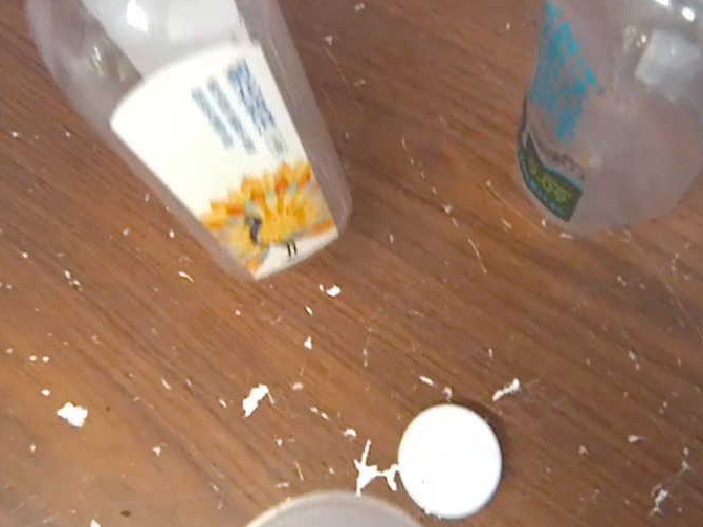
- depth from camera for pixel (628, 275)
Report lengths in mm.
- 316mm
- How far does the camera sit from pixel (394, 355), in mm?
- 310mm
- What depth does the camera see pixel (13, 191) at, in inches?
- 13.7in
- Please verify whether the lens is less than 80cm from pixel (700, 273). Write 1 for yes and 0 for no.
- 1
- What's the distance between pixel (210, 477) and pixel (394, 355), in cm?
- 9.3cm
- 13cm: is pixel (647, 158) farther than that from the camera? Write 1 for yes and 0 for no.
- 1
